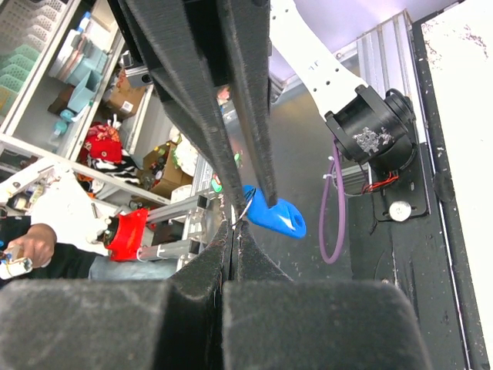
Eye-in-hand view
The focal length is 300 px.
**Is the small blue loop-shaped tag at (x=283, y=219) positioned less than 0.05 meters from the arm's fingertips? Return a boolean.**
True

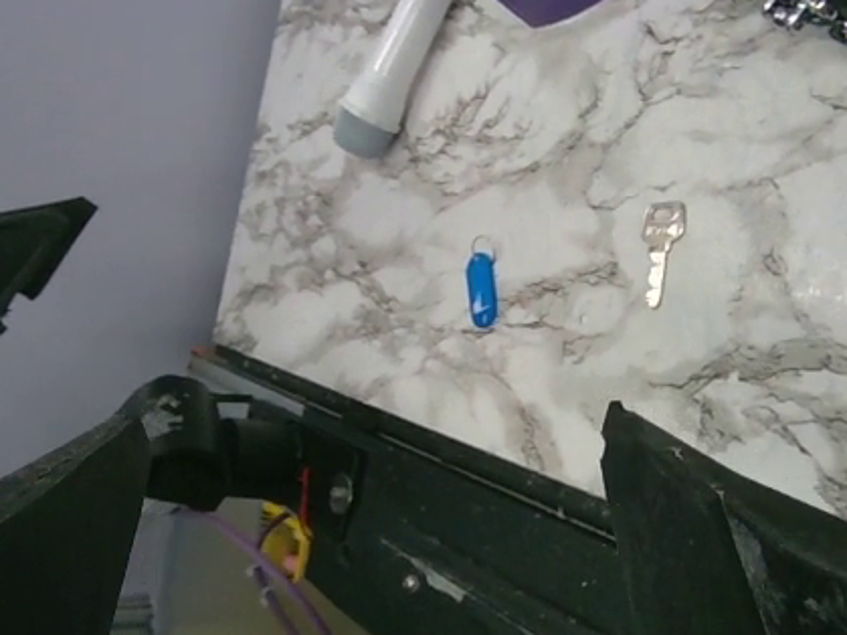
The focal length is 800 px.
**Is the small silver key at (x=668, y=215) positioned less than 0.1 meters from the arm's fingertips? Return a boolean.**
False

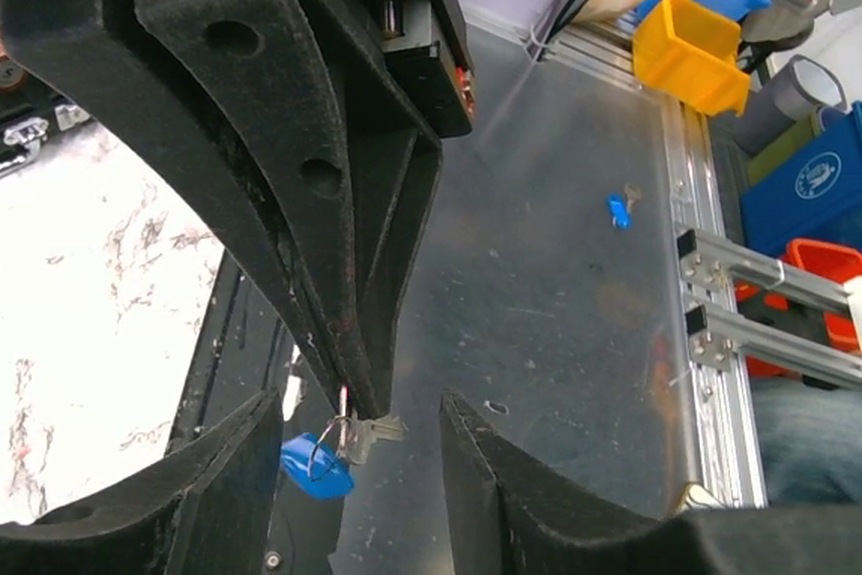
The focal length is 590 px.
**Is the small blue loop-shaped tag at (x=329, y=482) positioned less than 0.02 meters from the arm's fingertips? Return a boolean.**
False

